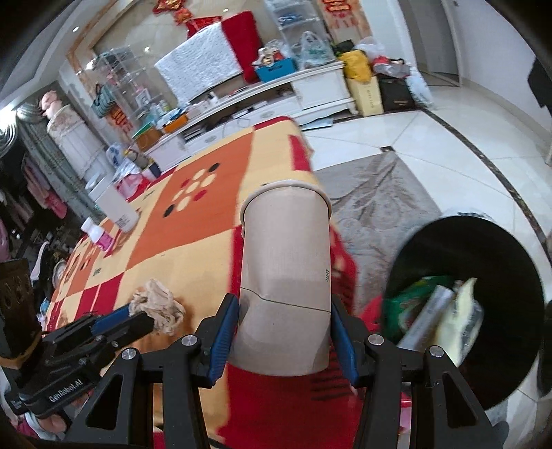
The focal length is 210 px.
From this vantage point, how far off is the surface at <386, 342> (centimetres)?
It's 7.3 cm away.
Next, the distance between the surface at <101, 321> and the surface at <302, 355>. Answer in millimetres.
Around 171 mm.
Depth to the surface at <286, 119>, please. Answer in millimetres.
Estimated at 460 mm.
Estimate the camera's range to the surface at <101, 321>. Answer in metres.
I'd say 0.130 m.
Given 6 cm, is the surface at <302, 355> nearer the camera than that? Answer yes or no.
No.
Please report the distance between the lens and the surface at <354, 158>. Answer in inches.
Roughly 42.4 in from the viewpoint.
